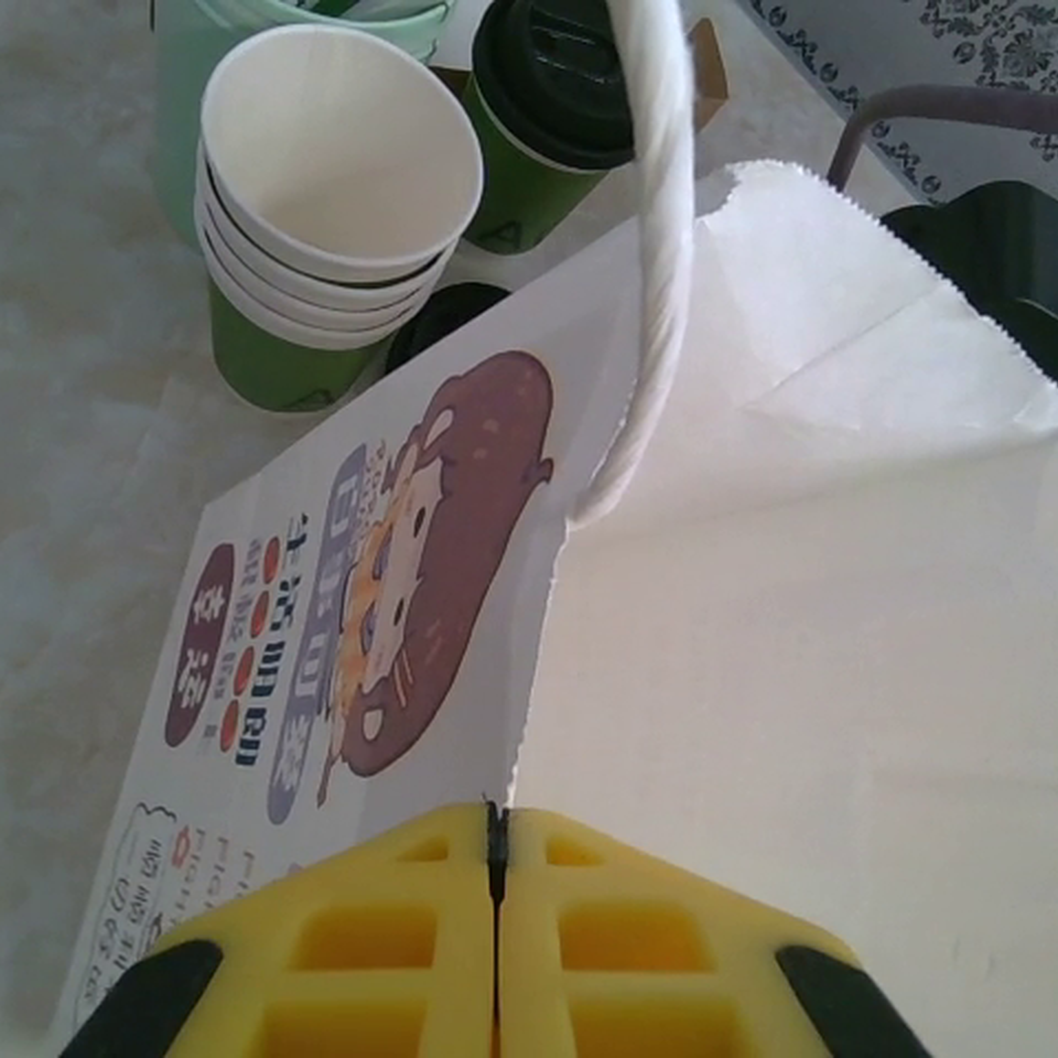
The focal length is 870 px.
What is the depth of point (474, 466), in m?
0.14
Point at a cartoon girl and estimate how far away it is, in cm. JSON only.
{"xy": [466, 472], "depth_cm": 13.9}
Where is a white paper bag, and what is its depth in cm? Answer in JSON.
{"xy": [812, 673], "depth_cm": 21.3}
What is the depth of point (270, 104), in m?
0.28
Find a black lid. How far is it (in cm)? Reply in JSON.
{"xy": [547, 76], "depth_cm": 35.5}
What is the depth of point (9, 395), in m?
0.36
